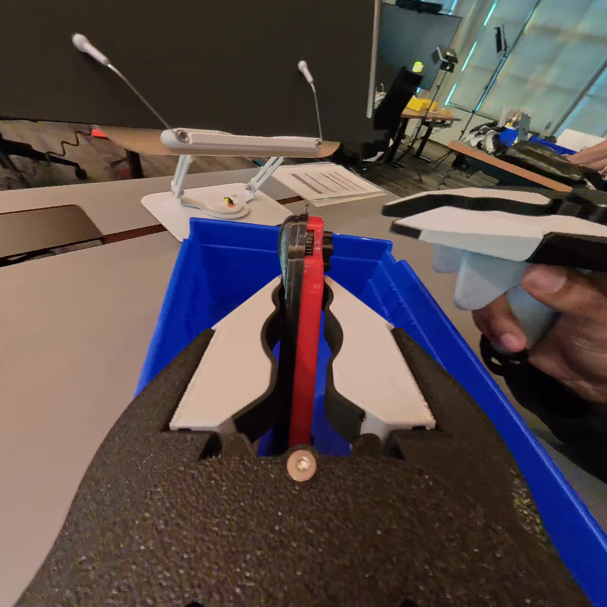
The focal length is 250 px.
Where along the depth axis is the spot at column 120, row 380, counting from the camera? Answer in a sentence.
The spot at column 120, row 380 appears at a camera distance of 0.218 m.

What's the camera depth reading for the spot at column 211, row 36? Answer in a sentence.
The spot at column 211, row 36 has a depth from the camera of 0.263 m.

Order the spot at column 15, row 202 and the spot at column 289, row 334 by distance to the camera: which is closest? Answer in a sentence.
Of the spot at column 15, row 202 and the spot at column 289, row 334, the camera is closer to the spot at column 289, row 334.

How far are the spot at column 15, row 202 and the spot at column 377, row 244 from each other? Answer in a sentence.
The distance of the spot at column 15, row 202 from the spot at column 377, row 244 is about 0.485 m.

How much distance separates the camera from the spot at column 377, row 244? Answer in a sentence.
The spot at column 377, row 244 is at a depth of 0.285 m.

